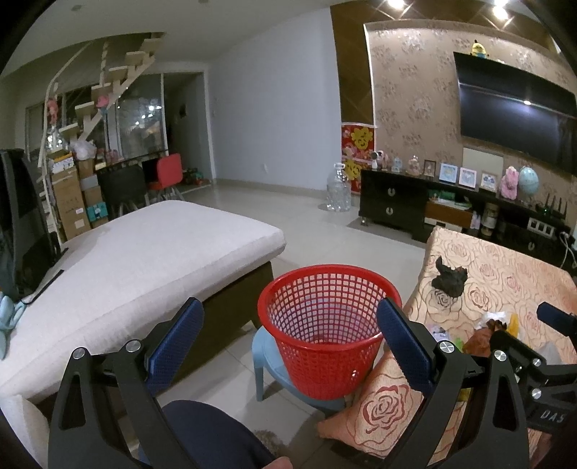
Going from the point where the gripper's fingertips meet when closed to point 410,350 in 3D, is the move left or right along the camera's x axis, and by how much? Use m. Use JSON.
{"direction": "right", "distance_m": 0.047}

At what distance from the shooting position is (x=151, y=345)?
0.06m

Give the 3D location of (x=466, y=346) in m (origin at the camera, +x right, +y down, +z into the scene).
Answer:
(0.267, 0.160, 0.227)

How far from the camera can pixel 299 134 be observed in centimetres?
225.4

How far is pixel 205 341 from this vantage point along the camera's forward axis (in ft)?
1.83

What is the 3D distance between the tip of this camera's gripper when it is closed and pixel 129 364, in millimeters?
95

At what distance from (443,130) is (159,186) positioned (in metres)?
2.69

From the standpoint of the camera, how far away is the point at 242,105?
2.62 meters

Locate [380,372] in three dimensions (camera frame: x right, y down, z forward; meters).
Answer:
(0.127, 0.184, 0.252)

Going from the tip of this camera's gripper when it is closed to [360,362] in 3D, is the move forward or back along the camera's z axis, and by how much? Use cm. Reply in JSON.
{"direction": "forward", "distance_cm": 12.5}

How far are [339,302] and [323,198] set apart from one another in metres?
2.03

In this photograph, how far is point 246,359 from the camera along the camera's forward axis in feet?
2.28

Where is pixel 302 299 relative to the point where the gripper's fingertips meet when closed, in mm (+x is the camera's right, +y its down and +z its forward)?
(26, 76, 278)

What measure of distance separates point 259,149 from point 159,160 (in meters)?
1.32

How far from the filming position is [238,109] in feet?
8.85

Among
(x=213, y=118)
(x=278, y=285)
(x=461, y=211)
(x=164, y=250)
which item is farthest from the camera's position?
(x=213, y=118)

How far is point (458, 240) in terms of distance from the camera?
1.864 ft

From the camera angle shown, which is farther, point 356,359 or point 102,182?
point 102,182

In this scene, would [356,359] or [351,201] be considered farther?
[351,201]

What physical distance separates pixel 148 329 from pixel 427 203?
5.300ft

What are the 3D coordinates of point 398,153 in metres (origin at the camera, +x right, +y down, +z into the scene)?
(0.940, -0.745, 1.650)

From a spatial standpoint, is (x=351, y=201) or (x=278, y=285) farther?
(x=351, y=201)

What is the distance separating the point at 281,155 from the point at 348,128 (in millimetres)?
956

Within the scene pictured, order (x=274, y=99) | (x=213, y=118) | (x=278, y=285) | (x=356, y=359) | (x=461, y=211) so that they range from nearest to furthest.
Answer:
(x=356, y=359), (x=278, y=285), (x=461, y=211), (x=274, y=99), (x=213, y=118)

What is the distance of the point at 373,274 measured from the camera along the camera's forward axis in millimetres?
359

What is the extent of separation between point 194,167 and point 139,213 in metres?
3.52

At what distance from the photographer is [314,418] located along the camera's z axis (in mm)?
484
